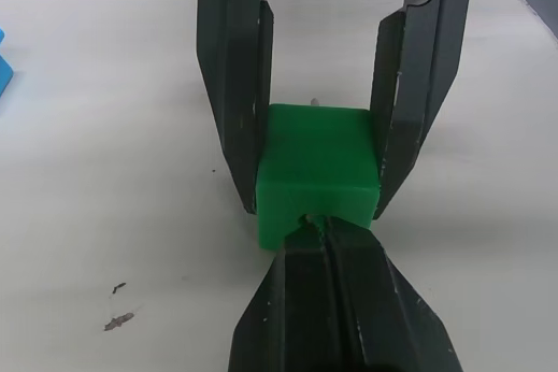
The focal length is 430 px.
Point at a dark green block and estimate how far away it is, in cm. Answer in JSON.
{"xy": [317, 169], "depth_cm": 9.7}
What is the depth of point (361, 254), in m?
0.077
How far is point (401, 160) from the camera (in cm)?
9.9
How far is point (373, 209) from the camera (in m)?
0.098
